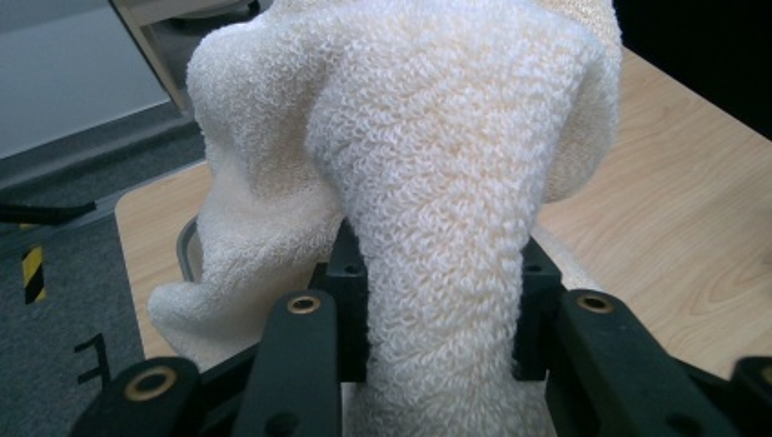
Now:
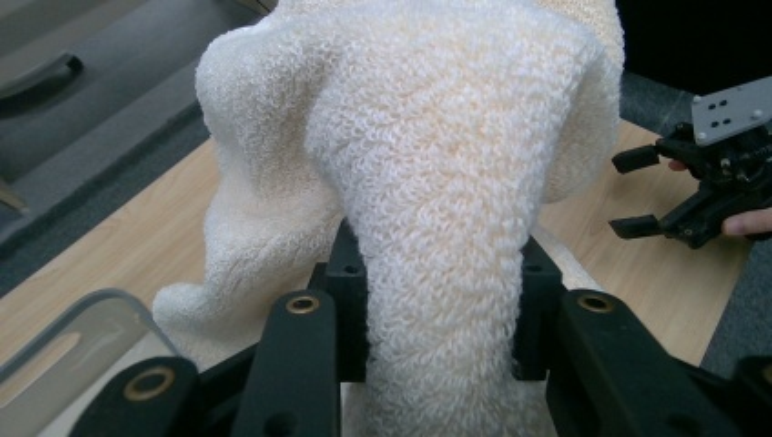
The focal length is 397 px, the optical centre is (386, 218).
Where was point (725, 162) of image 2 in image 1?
out of view
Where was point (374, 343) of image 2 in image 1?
moved
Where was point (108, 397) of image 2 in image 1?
on the gripper
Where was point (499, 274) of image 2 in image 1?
moved
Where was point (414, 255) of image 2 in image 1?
moved
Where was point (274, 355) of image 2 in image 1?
on the gripper
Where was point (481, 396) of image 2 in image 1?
moved
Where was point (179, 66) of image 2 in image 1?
hidden
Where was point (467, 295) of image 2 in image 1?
moved
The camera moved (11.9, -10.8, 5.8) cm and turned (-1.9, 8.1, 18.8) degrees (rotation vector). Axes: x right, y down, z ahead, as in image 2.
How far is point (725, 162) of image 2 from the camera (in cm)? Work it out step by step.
Same point in image 1: out of view, so can't triangulate
Estimated depth ≈ 32.6 cm
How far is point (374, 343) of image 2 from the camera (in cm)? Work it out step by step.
Same point in image 1: it moved, so can't triangulate
Estimated depth ≈ 7.7 cm
